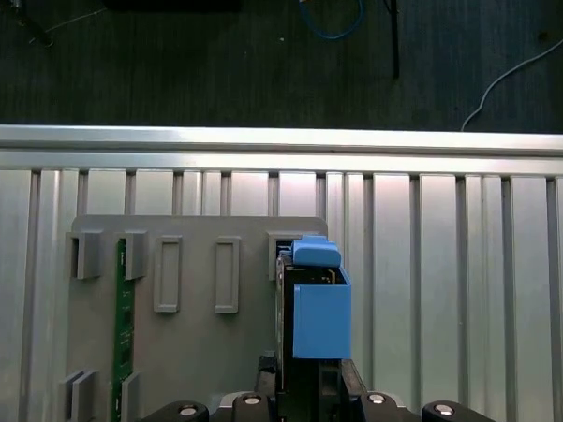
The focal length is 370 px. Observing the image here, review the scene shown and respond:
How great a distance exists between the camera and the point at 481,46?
1190 millimetres

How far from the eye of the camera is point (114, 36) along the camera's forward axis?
1.154 meters

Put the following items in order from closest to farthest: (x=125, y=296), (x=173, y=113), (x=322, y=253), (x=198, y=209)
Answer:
(x=322, y=253) → (x=125, y=296) → (x=198, y=209) → (x=173, y=113)

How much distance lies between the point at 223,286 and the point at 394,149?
0.183 meters

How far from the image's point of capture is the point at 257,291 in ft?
0.964

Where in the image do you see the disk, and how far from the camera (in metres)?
(318,313), 0.126 metres

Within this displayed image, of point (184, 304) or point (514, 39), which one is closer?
point (184, 304)

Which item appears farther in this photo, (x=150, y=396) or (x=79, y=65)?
(x=79, y=65)

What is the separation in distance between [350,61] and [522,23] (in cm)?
58.9

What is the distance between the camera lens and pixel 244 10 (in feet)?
3.831

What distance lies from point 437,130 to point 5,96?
4.424 feet

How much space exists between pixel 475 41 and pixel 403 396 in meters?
1.253

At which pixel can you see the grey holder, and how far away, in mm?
[199,358], 290 mm

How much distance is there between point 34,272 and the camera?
11.78 inches

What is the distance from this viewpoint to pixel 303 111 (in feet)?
3.767

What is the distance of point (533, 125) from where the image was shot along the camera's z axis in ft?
3.847

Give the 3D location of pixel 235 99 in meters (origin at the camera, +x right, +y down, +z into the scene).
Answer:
(-0.142, -0.344, 1.145)

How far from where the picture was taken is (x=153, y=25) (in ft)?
3.801

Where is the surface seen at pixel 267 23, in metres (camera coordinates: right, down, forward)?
(-0.045, -0.591, 1.167)
